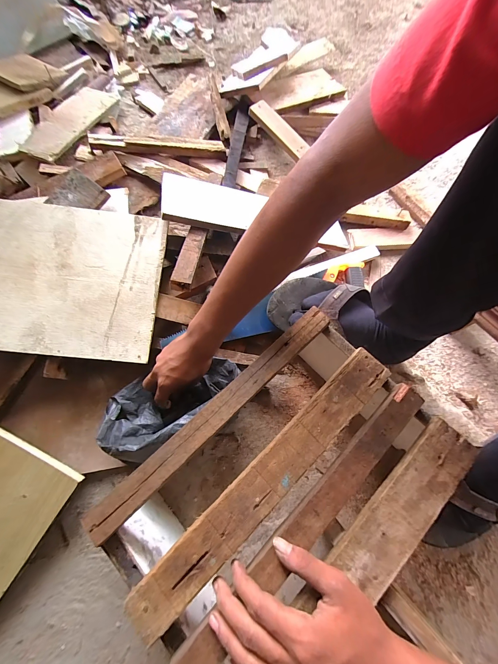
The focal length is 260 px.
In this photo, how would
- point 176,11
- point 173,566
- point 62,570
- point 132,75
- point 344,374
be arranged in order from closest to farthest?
point 173,566, point 344,374, point 62,570, point 132,75, point 176,11

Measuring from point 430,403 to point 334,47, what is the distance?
48.82 inches

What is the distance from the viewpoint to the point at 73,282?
0.445 meters

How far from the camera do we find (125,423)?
402 mm

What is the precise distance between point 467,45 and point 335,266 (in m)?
0.416

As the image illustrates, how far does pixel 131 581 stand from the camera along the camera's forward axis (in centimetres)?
26.7

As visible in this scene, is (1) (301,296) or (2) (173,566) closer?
(2) (173,566)

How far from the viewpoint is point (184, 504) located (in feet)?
1.360

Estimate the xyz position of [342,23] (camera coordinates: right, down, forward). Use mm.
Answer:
(359, -1178, 1006)

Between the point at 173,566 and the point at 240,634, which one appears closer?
the point at 240,634

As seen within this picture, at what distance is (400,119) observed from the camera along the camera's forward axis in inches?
6.90

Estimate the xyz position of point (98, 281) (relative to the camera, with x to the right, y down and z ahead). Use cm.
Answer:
(-25.9, -8.6, 45.2)

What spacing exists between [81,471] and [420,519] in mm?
465

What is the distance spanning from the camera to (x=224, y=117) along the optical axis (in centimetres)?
72.2

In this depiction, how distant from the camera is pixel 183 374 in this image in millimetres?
382

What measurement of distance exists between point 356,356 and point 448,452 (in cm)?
14.0

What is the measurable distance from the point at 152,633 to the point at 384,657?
7.74 inches

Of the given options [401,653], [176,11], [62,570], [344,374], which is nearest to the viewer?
[401,653]

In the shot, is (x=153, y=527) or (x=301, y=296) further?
(x=301, y=296)

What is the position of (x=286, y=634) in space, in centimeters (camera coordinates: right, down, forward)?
(3.0, 24.2, 21.0)

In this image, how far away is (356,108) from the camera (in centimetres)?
20.1

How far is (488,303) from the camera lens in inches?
11.44

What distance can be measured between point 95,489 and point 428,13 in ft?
2.062
